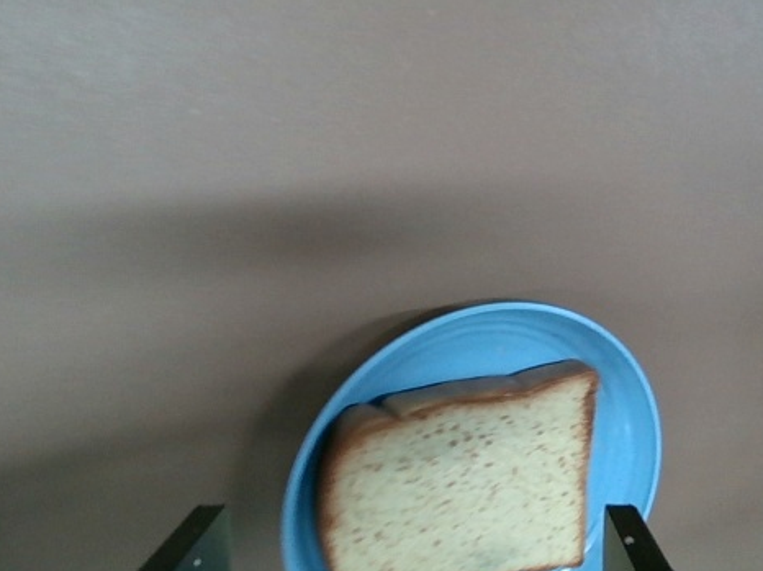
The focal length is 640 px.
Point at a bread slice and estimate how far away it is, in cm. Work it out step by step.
Location: (455, 483)
Edge pixels: (317, 515), (586, 466)
Apparent size = √((586 − 317)² + (515 − 466)²) = 273 px
Actual size ≈ 13.7 cm
Depth = focal length × actual size ÷ apparent size = 640 × 13.7 ÷ 273 = 32.1 cm
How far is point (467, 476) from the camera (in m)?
0.30
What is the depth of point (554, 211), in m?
0.32
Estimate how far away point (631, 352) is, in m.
0.36
